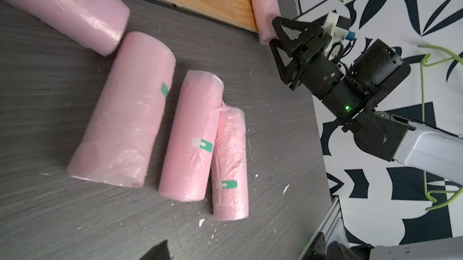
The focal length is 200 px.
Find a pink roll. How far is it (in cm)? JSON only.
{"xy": [112, 153], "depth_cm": 15.2}
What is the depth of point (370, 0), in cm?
58.0
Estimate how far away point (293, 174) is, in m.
0.49
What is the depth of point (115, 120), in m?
0.16
